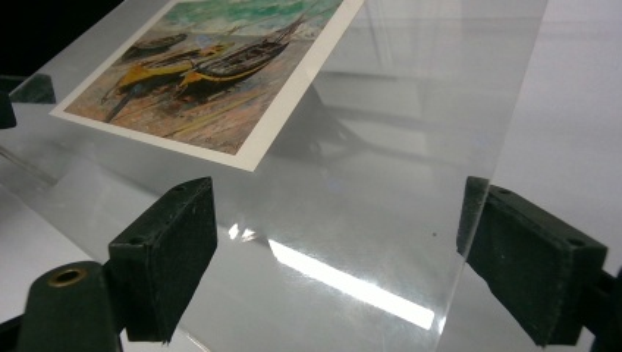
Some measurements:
Depth of the spot at pixel column 302, row 222 from the viewer? No need to be exact. -> 171 millimeters
Can you tell if the spot at pixel column 588, row 41 is more than 300 millimeters away from the camera? -> no
How far is the spot at pixel column 125, row 25 from me, looking through this camera? No need to be exact. -> 446 millimeters
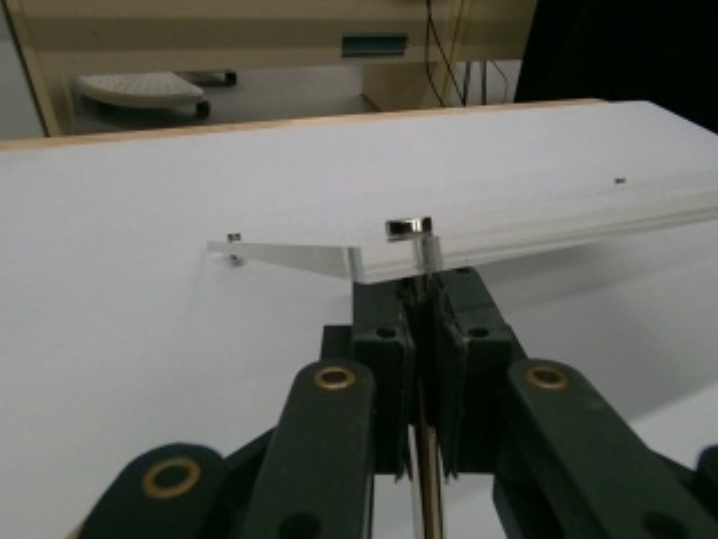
Depth of the spot at pixel column 691, row 430 from the viewer? No need to be exact. -> 228 millimeters
Can you tell if the spot at pixel column 58, row 379 is more than 100 millimeters away from the camera? -> yes
How far is the spot at pixel column 216, row 411 from me, looking through this camera? No need to be exact. -> 211 millimeters
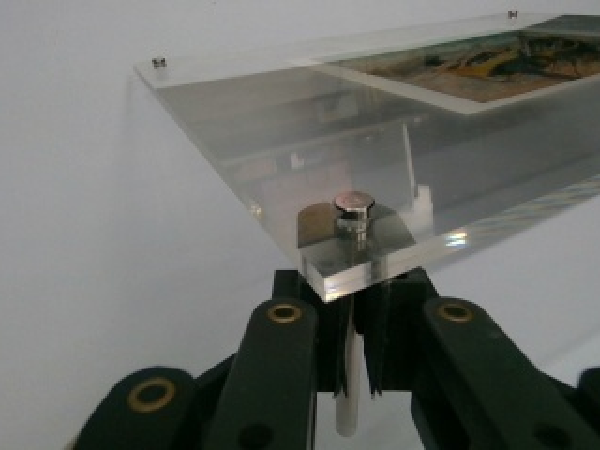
Depth of the spot at pixel column 173, row 137 from the viewer? No need to be exact. -> 217 millimeters
Can you tell if the pin at column 351, row 394 is more than 200 millimeters away from the camera? -> no
How far is the spot at pixel column 428, row 317 from me, looking through this camera? No need to be exact. -> 70 millimeters
